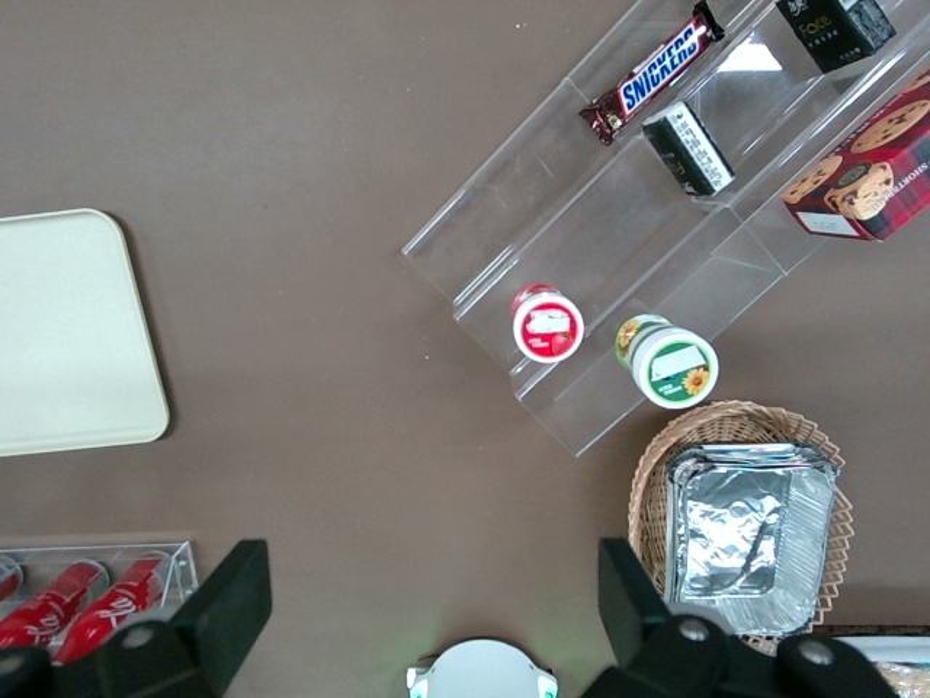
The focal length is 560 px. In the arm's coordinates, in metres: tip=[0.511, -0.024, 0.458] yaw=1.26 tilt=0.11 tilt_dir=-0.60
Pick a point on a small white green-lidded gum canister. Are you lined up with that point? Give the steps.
Small white green-lidded gum canister: at (673, 364)
Going straight down, the gripper lands at: (475, 313)
Offset right in the picture: about 0.140 m
Offset up in the picture: about -0.013 m
Picture right, in the arm's axes = (cos(yaw), sin(yaw)) = (cos(1.26), sin(1.26)) = (0.306, 0.952)
Picture up, in the arm's axes = (-sin(yaw), cos(yaw)) = (-0.952, 0.306)
Move = offset right * picture right + offset up * picture up = 0.140 * (0.306, 0.952) + (-0.013) * (-0.952, 0.306) = (0.055, 0.129) m
Target = tip + move = (0.511, -0.024) + (0.055, 0.129) = (0.566, 0.105) m
Distance to move = sqrt(0.055^2 + 0.129^2) = 0.140 m
Lined up (within 0.02 m)? 0.140 >= 0.02, so no
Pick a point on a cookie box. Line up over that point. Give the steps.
Cookie box: at (869, 185)
Going straight down, the gripper lands at: (475, 313)
Offset right in the picture: about 0.257 m
Offset up in the picture: about 0.102 m
Picture right, in the arm's axes = (cos(yaw), sin(yaw)) = (cos(1.26), sin(1.26)) = (0.306, 0.952)
Picture up, in the arm's axes = (-sin(yaw), cos(yaw)) = (-0.952, 0.306)
Move = offset right * picture right + offset up * picture up = 0.257 * (0.306, 0.952) + 0.102 * (-0.952, 0.306) = (-0.018, 0.276) m
Target = tip + move = (0.511, -0.024) + (-0.018, 0.276) = (0.493, 0.252) m
Distance to move = sqrt((-0.018)^2 + 0.276^2) = 0.277 m
Lined up before moving (within 0.02 m)? 0.277 >= 0.02, so no
